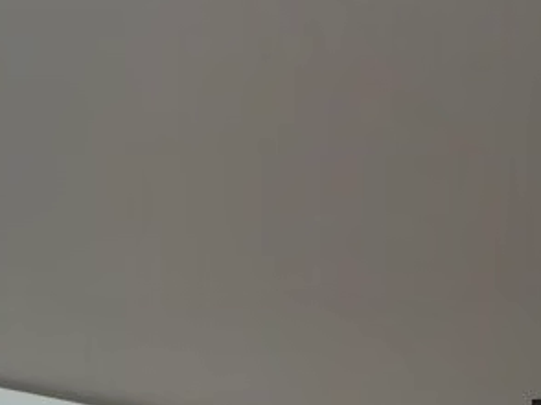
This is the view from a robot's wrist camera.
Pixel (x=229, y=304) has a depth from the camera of 47.3cm.
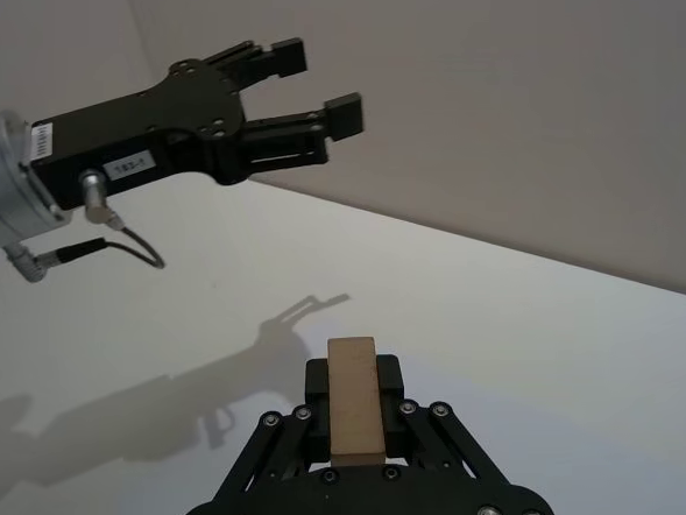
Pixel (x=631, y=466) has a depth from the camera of 27.7cm.
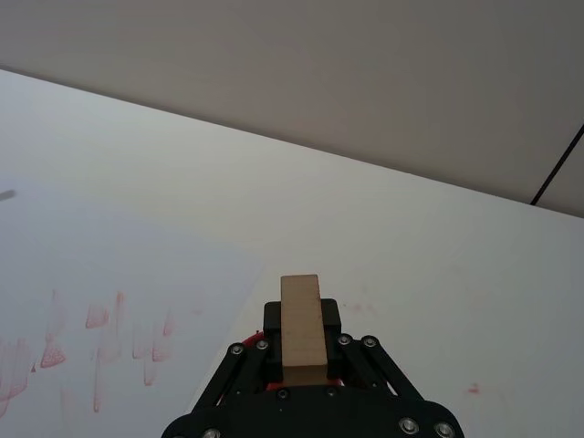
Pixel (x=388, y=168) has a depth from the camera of 39.6cm.
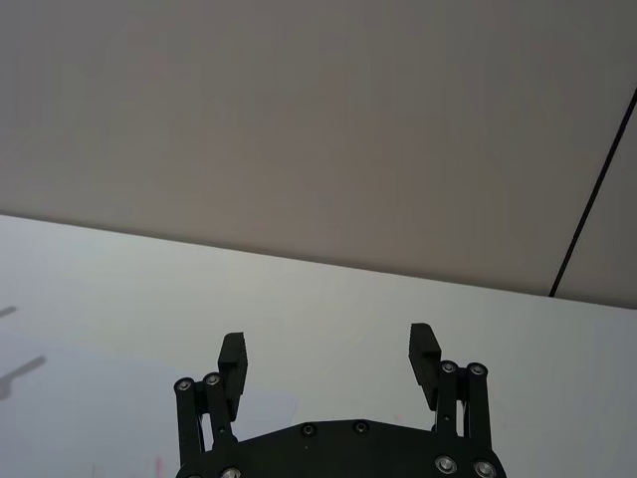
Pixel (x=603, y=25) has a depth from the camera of 25.9cm.
